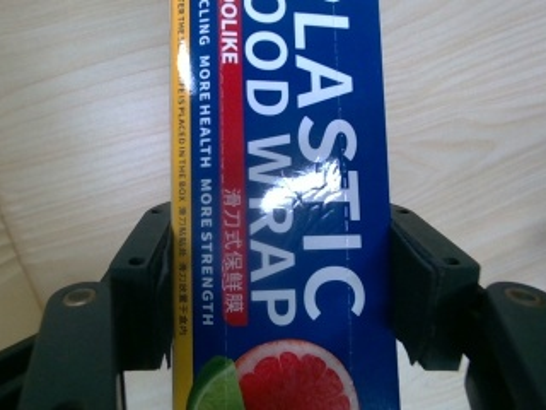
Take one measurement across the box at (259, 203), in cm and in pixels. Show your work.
Actual size ≈ 5.2 cm
Endpoints: (173, 205), (388, 202)
Size in the image = √((388 - 173)² + (205 - 202)²) = 215 px
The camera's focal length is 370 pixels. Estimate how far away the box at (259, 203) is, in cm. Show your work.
Depth = focal length · actual size / size in the image = 370 · 5.2 / 215 = 8.9 cm
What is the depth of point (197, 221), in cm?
8.5
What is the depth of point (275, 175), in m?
0.087
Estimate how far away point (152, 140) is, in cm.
24.2
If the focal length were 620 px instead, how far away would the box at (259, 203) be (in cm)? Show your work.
Depth = focal length · actual size / size in the image = 620 · 5.2 / 215 = 15.0 cm
